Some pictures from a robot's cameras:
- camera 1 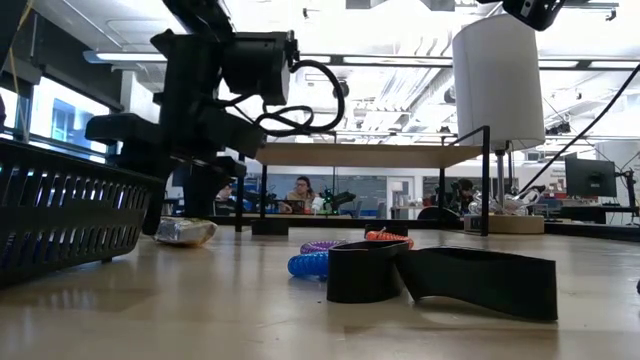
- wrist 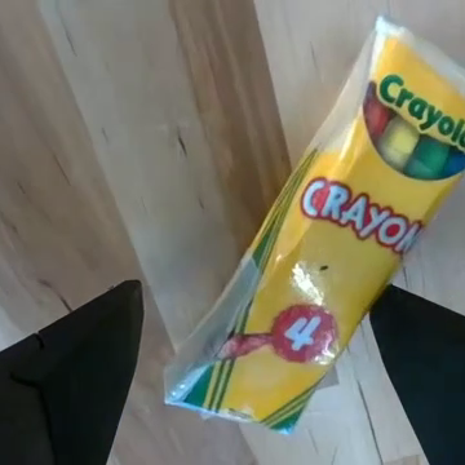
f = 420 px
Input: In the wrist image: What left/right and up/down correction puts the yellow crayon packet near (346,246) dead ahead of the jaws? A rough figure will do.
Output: 1 in to the right / 1 in up
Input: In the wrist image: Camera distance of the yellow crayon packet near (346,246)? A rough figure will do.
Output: 3 in
